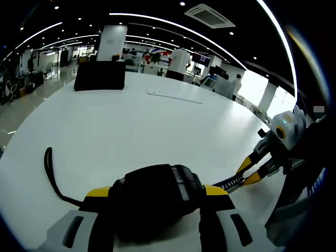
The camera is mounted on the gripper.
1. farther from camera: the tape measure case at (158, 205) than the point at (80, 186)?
No
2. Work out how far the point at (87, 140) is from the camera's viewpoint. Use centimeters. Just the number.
18.0
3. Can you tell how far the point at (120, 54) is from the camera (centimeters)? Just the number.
372.9
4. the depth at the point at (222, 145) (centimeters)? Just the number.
28.0
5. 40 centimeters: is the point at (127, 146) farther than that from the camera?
No
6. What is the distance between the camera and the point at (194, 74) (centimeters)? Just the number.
348.0
